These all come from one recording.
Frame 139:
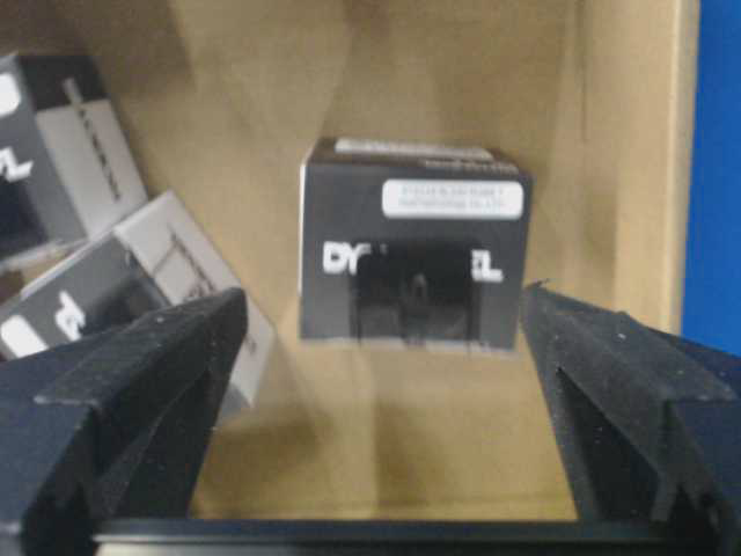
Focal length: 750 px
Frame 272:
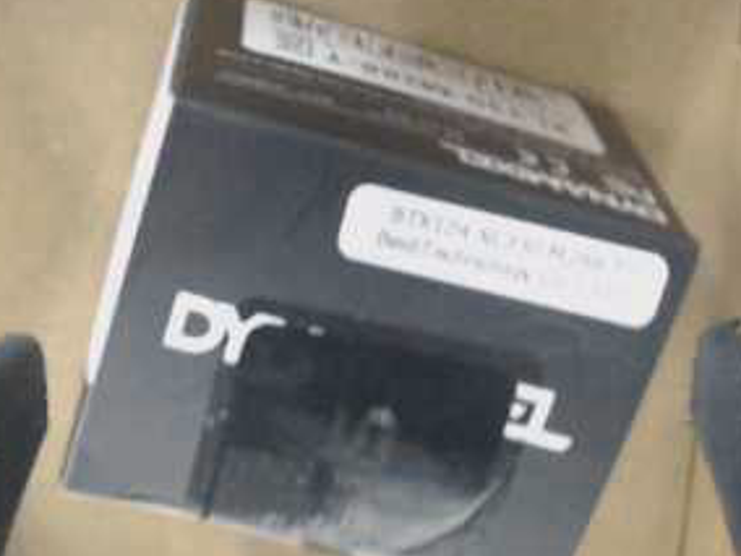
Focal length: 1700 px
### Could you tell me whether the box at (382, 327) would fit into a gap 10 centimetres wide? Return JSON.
{"result": true}

